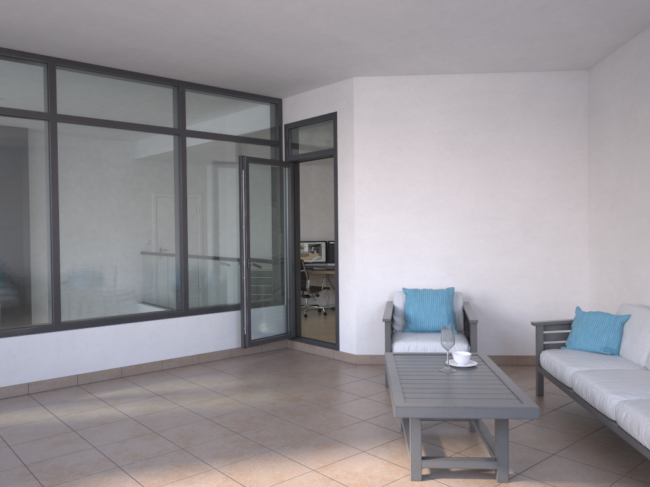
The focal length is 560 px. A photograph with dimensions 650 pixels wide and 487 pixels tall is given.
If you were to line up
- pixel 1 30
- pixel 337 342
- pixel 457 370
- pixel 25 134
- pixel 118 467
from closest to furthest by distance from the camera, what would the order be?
pixel 118 467 → pixel 457 370 → pixel 1 30 → pixel 25 134 → pixel 337 342

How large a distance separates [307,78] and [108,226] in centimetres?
242

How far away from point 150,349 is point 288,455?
2560mm

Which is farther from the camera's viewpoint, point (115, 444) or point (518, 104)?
point (518, 104)

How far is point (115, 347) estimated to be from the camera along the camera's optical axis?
524cm

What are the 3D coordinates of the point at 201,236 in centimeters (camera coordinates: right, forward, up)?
(-129, 589, 8)

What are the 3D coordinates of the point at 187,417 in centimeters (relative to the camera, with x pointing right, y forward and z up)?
(-101, 412, -127)

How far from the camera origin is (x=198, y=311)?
585 centimetres

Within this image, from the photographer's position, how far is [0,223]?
4.67 metres

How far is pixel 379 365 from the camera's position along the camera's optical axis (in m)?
5.65

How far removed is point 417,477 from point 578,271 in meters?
3.35

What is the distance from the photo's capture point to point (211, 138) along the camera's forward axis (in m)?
5.95

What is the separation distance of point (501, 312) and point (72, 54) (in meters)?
4.63

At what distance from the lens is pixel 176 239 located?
18.7ft

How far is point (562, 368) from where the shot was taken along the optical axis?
400 centimetres

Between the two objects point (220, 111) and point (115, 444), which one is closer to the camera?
point (115, 444)

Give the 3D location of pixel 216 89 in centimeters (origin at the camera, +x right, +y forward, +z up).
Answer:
(-115, 597, 164)

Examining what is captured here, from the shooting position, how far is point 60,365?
4930 mm

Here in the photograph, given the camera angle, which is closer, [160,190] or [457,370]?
[457,370]

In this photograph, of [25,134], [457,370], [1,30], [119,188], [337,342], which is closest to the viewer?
[457,370]

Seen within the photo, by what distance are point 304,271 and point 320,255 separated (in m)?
0.92

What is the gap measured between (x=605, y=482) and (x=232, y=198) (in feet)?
14.4

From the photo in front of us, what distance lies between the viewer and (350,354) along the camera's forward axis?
5771 mm
